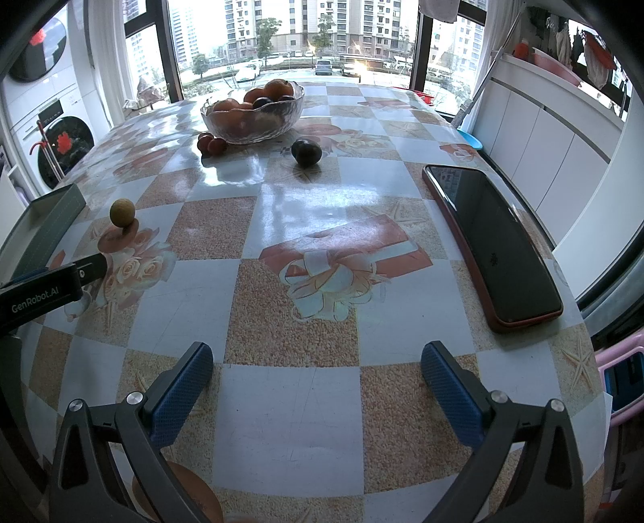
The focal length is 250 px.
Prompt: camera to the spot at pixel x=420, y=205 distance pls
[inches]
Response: About 7.0 inches.

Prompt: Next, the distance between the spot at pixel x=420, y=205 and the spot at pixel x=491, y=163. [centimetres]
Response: About 170.4 centimetres.

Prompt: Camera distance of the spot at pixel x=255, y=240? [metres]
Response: About 0.157 metres.

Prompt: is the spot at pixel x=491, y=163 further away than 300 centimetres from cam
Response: No.

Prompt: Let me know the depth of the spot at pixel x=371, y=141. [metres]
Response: About 0.243 metres.

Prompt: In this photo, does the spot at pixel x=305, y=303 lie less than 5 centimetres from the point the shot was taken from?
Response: No.

